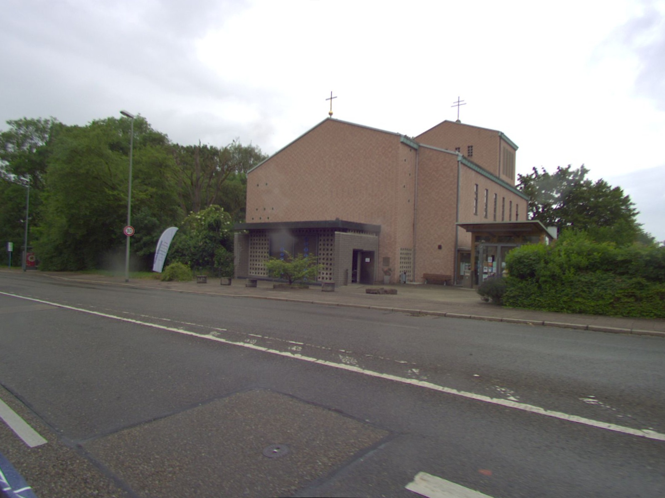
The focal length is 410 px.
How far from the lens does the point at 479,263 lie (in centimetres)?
2710

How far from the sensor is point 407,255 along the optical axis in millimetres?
29203

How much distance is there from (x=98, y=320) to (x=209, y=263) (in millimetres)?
23355

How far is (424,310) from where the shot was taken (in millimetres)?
12554

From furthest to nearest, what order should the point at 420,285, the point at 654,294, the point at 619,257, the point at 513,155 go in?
the point at 513,155 > the point at 420,285 > the point at 619,257 > the point at 654,294

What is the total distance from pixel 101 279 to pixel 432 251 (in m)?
23.8

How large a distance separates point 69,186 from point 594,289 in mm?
34775

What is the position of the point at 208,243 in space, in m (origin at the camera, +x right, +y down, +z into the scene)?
(-9.30, -0.36, 30.80)

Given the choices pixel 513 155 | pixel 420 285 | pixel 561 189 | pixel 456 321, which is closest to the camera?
pixel 456 321

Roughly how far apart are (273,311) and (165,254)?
20.4 meters

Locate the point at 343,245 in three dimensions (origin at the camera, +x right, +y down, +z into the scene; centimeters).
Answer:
(65, -18, 2498)

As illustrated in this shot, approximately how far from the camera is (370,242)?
90.1 feet

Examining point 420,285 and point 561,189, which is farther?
point 561,189

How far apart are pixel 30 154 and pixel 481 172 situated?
58656mm

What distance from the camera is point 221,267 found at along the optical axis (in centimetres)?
3073

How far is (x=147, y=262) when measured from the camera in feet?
112

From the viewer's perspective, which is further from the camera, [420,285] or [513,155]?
[513,155]

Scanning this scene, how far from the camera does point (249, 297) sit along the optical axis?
56.5 feet

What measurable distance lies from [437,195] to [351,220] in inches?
244

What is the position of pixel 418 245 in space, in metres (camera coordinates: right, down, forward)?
(6.08, -0.28, 29.52)

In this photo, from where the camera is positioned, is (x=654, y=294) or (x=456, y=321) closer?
(x=456, y=321)

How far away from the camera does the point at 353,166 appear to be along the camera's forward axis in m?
30.0

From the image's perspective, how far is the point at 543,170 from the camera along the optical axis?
55.9 meters
